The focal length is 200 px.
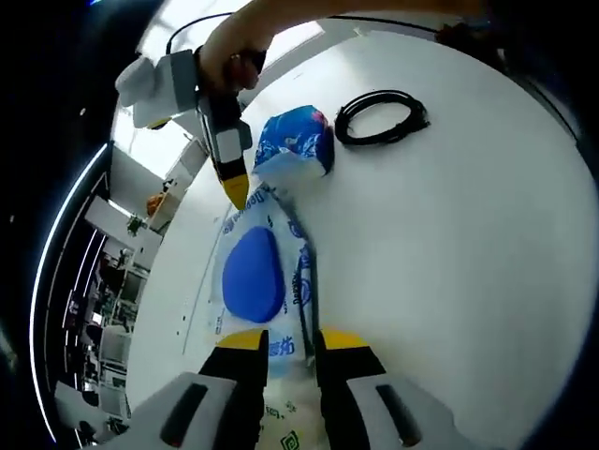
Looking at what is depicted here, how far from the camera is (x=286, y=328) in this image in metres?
0.15

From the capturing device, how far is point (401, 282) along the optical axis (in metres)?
0.13

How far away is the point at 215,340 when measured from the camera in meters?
0.21

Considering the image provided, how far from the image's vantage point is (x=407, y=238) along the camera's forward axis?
0.453 feet

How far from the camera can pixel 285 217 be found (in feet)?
0.70

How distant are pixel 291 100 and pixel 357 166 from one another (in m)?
0.52

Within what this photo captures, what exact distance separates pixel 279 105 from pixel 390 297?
2.445 feet

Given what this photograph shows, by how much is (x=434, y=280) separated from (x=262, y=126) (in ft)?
2.15

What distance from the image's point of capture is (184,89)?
0.376 ft

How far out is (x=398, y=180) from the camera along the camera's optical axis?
0.17 meters

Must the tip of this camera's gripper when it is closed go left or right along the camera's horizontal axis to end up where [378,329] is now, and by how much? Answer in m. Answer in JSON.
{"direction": "right", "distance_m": 0.060}

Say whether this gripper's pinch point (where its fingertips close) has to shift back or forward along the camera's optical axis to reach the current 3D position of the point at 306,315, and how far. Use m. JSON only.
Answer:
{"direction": "forward", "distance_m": 0.023}

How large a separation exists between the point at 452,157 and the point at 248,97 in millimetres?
2885

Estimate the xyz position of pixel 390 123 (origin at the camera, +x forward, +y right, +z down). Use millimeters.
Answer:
(209, 124, -150)

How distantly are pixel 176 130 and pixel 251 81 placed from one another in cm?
415.6

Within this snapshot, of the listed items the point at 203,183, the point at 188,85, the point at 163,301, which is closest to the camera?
the point at 188,85

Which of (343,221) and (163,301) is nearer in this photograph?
(343,221)

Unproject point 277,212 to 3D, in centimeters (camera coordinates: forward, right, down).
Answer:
(22.6, -2.3, -2.8)

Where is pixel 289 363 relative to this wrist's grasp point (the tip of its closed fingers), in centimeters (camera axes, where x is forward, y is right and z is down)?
(1.0, -0.3, 5.0)

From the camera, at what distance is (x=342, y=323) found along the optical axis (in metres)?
0.14

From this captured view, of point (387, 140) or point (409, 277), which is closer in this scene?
point (409, 277)

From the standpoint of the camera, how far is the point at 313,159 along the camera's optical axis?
8.63 inches

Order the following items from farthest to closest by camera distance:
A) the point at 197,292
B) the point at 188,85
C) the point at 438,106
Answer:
the point at 197,292 → the point at 438,106 → the point at 188,85

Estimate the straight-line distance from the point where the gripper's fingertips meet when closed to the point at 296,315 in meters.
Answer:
0.03

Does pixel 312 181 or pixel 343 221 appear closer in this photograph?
pixel 343 221

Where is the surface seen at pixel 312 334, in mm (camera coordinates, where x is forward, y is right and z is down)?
(143, 12, 77)
